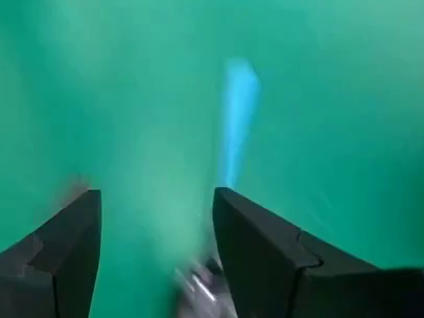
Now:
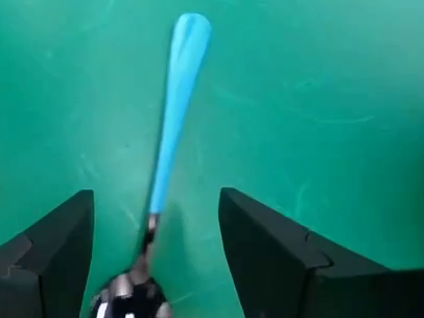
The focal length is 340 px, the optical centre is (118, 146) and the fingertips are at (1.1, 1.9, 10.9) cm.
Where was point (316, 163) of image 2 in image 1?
[333, 174]
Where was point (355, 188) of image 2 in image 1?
[367, 193]
